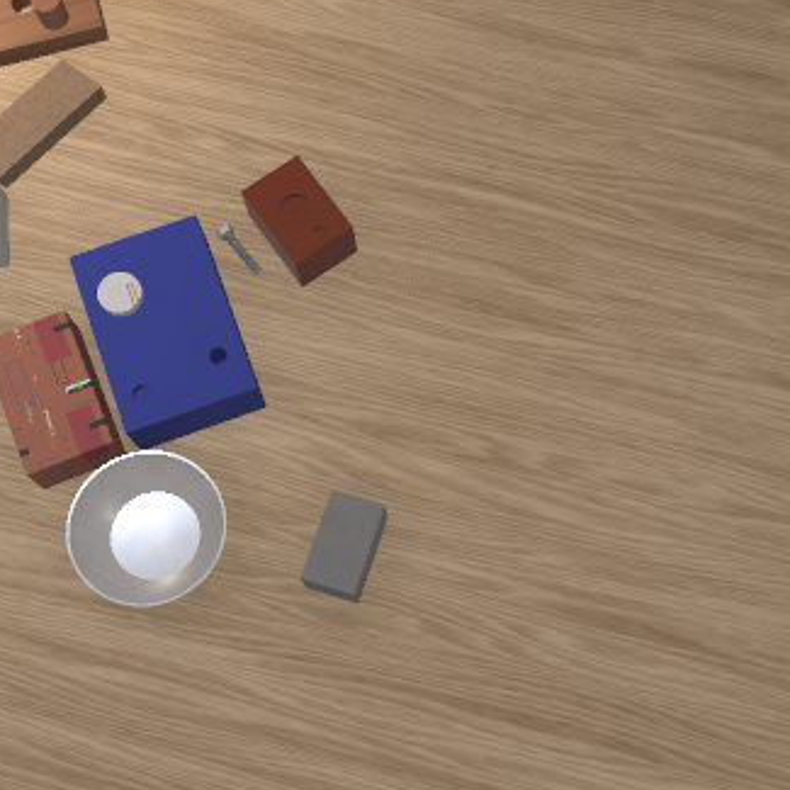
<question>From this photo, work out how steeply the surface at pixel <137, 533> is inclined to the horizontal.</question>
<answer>About 0 deg.</answer>
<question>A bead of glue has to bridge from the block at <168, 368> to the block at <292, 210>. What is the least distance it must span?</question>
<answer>About 40 millimeters.</answer>
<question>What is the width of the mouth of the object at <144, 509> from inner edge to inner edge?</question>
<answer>About 115 millimeters.</answer>
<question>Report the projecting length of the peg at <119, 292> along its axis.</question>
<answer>About 8 millimeters.</answer>
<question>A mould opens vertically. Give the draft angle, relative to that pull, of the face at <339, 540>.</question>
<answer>About 90 deg.</answer>
